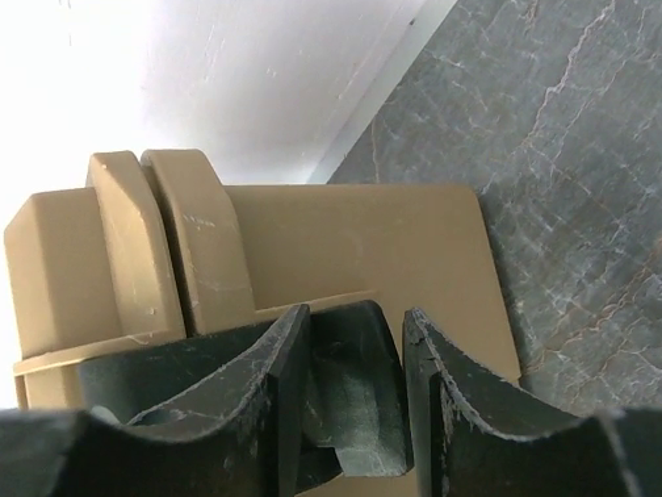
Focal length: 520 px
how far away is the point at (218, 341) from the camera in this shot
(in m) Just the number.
0.149
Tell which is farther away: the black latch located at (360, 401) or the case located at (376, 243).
case
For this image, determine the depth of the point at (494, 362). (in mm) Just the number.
252
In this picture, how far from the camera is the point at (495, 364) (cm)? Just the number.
25.2
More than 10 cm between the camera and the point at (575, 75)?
yes
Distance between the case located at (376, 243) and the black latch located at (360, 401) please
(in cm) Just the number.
9.9
